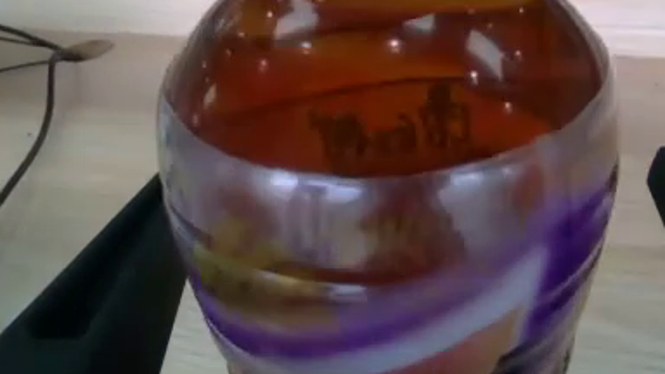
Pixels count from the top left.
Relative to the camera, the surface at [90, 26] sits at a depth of 57.2 centimetres.
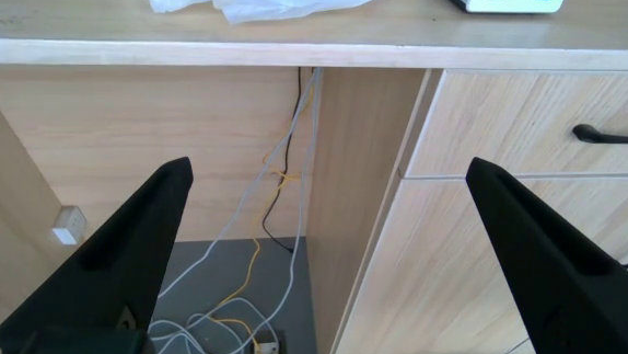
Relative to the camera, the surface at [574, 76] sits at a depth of 33.2 centimetres.
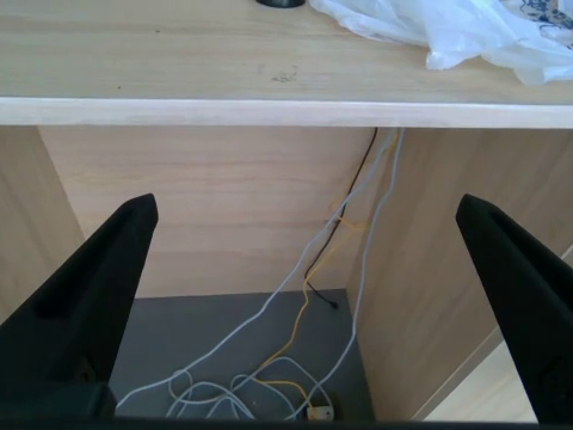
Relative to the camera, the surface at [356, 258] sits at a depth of 111.9 centimetres.
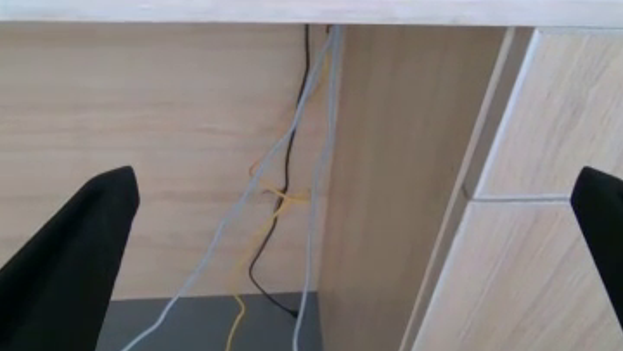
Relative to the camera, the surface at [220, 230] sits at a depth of 106.2 centimetres.
